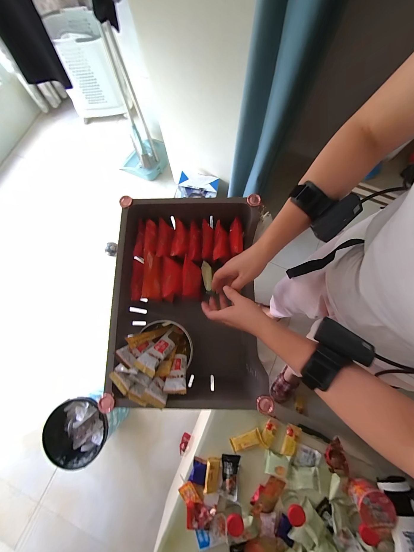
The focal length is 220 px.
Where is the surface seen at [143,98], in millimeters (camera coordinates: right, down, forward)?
(-326, -921, 1120)

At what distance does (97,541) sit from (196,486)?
767 mm

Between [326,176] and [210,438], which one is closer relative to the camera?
[326,176]

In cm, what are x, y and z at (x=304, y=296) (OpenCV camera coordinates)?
(27.8, 5.8, 61.5)

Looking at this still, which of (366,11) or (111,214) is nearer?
(366,11)

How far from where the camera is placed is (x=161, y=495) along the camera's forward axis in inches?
39.55

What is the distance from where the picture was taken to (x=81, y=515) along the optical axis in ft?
3.32

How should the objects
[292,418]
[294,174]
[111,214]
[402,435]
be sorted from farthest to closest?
[111,214] → [294,174] → [292,418] → [402,435]

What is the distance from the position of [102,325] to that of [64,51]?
164.0cm

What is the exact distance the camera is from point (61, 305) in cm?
156.9

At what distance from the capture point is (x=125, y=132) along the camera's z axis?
1.46 meters

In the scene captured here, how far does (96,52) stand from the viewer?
103.8 cm

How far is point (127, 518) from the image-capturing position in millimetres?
1046

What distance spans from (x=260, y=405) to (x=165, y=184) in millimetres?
1321

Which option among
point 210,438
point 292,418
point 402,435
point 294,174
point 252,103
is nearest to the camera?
point 402,435

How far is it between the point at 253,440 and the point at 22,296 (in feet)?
5.40

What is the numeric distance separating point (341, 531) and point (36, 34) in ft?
6.32

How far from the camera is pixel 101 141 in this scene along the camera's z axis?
1473 millimetres

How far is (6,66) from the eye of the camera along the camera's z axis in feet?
4.03

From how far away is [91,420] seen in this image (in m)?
0.89

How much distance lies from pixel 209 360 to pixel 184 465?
779 mm

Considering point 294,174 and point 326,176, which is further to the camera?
point 294,174

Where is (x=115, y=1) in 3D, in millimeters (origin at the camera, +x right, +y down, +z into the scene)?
(-258, -771, 608)
